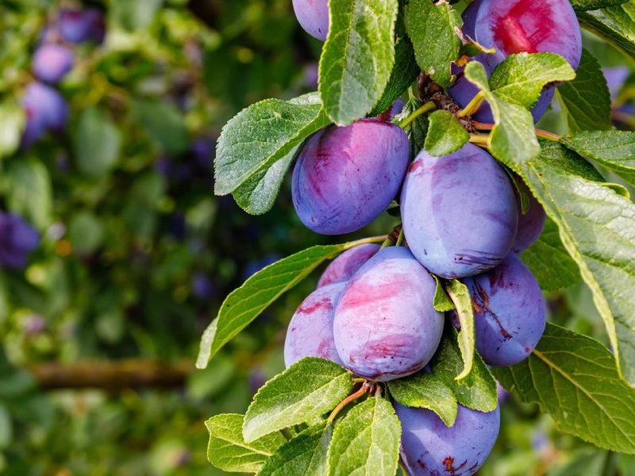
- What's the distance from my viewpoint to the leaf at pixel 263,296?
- It's roughly 43.2 cm from the lens.
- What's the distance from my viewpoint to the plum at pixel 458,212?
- It's roughly 37.8 cm from the lens.
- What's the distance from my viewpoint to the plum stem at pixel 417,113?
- It's roughly 40.6 cm from the lens.
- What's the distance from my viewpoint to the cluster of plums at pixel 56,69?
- It's roughly 97.5 cm from the lens.
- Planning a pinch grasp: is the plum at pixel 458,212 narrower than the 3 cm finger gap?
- no
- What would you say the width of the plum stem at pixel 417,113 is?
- Maybe 0.2 cm.
